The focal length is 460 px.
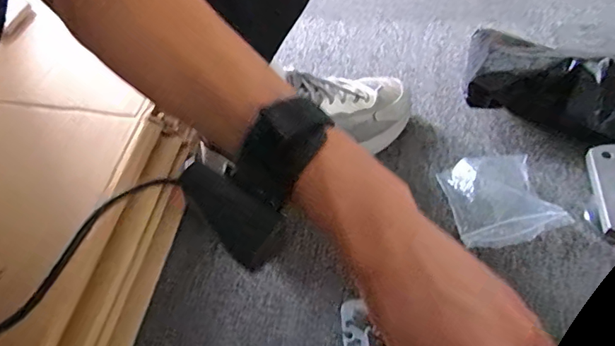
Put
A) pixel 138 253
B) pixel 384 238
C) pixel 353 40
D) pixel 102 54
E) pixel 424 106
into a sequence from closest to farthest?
pixel 384 238, pixel 102 54, pixel 138 253, pixel 424 106, pixel 353 40

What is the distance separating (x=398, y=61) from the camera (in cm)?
68.2

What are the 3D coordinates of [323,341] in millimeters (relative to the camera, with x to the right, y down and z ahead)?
(14, 149, 410)

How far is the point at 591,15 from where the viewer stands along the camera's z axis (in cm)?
74.1

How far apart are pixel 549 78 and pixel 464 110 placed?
0.106m

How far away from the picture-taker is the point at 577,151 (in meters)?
0.525

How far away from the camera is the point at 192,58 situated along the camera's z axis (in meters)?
0.255

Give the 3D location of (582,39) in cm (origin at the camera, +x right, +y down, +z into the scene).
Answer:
(41.7, -20.2, 70.4)

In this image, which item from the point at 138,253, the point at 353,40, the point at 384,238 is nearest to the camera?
the point at 384,238

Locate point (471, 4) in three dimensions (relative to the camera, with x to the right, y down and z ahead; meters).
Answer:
(0.275, -0.284, 0.780)

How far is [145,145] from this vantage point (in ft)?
1.544

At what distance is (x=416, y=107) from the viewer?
60.7 cm

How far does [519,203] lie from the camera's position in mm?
467

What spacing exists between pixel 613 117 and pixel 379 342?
1.243 ft

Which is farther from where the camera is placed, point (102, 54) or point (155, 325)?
point (155, 325)

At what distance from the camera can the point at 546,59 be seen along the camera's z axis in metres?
0.520

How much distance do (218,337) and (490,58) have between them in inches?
17.29

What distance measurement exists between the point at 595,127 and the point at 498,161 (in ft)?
0.407

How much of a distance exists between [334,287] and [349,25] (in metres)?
0.467

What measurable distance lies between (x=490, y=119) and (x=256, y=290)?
35.5cm

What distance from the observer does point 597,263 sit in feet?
1.449

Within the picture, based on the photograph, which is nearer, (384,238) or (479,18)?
(384,238)

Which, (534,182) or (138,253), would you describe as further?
(534,182)
